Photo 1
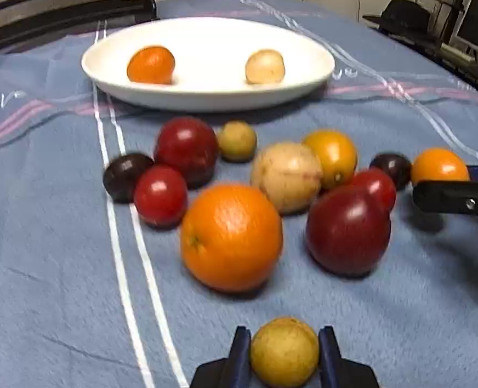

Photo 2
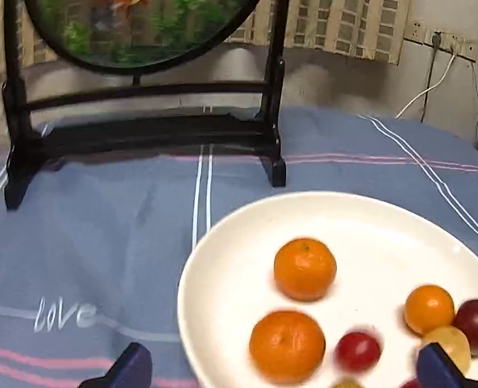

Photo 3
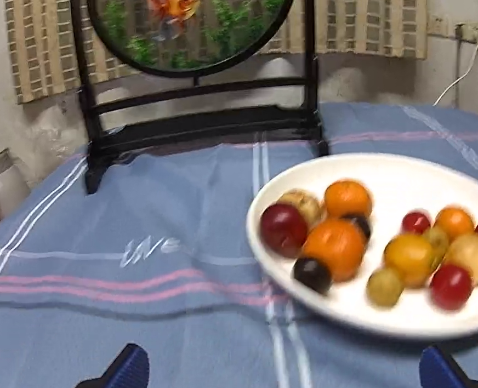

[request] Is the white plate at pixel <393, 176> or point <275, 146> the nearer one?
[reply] The white plate at pixel <393, 176>.
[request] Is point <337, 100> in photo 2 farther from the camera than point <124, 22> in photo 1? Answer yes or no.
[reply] Yes.
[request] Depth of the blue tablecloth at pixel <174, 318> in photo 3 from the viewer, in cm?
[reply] 23 cm.
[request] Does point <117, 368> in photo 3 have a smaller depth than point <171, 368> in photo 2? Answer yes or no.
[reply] Yes.
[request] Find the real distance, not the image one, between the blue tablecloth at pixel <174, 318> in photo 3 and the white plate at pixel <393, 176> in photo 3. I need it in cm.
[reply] 27 cm.
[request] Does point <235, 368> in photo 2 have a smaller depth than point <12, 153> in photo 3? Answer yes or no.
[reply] Yes.
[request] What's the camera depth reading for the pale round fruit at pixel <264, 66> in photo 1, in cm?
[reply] 29 cm.
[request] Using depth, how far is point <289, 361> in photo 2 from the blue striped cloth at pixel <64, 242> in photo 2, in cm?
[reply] 24 cm.
